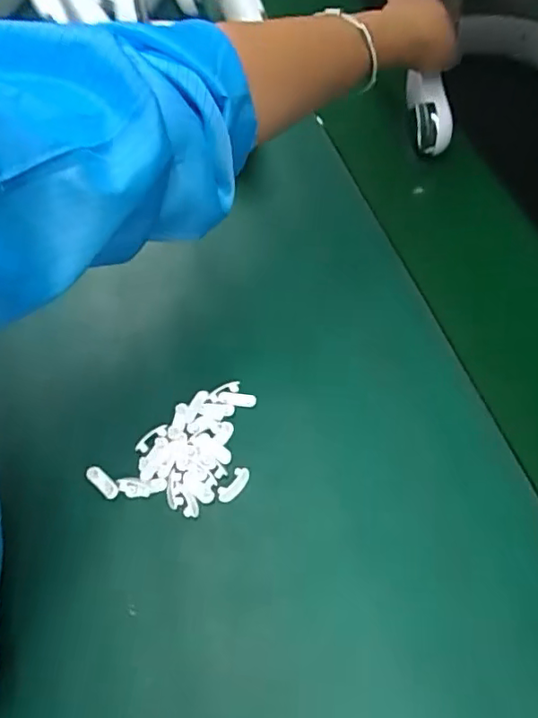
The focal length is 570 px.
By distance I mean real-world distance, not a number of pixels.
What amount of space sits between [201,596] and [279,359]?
0.739 ft

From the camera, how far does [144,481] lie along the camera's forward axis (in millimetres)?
397

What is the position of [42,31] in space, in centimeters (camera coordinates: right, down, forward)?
(-11.0, -15.9, 27.8)

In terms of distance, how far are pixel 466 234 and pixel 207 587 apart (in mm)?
428

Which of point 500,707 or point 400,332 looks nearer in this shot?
point 500,707

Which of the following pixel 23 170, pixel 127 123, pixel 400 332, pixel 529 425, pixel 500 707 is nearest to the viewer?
pixel 23 170

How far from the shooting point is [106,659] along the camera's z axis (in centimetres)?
36.7

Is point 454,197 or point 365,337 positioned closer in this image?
point 365,337

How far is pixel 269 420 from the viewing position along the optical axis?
1.398ft

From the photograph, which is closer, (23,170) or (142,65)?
(23,170)

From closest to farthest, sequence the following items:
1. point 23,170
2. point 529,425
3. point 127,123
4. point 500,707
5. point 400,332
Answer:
point 23,170 → point 127,123 → point 500,707 → point 400,332 → point 529,425

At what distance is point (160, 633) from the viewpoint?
375 millimetres

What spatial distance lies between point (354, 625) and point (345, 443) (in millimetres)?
120

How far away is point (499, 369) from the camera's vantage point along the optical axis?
1.857 feet

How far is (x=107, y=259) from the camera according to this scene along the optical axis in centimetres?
36.8

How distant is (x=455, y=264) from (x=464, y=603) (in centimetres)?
34.4

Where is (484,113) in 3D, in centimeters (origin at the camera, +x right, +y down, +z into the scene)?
(25.0, -28.4, 66.0)

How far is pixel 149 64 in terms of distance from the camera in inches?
11.97

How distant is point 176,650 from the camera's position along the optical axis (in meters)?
0.374

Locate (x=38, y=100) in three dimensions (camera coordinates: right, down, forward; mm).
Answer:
(-109, -122, 269)

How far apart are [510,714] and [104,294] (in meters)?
0.434

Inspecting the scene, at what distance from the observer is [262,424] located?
1.391 ft
